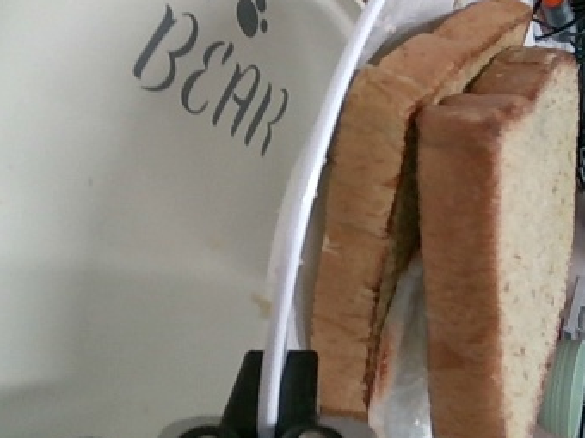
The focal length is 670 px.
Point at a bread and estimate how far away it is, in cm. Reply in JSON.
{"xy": [372, 232], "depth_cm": 14.9}
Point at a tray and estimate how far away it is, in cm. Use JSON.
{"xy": [47, 280], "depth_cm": 17.3}
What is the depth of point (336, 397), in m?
0.16
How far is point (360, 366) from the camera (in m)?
0.16
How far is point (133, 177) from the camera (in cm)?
19.8
